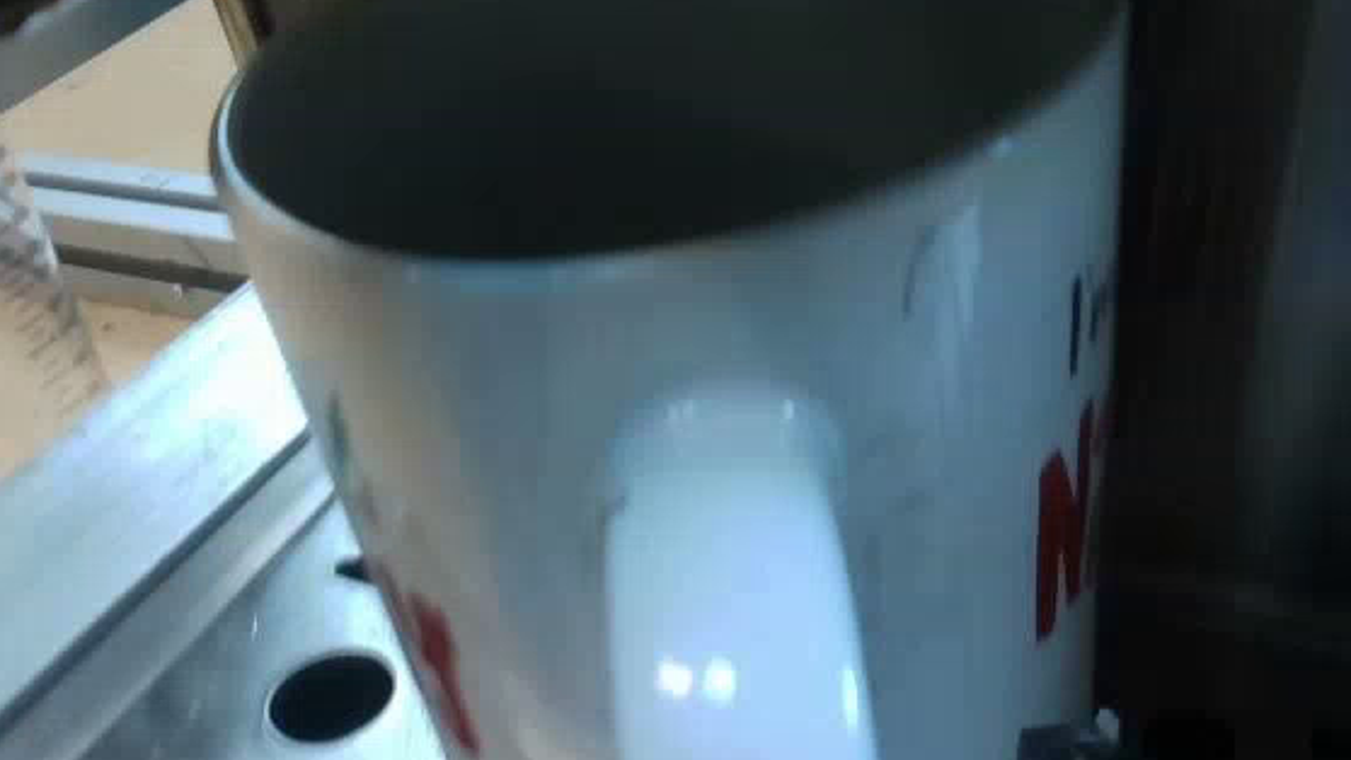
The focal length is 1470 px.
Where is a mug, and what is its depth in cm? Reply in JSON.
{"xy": [681, 262], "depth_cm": 10.3}
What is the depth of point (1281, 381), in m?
0.171
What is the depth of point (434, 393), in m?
0.116
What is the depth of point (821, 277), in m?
0.106
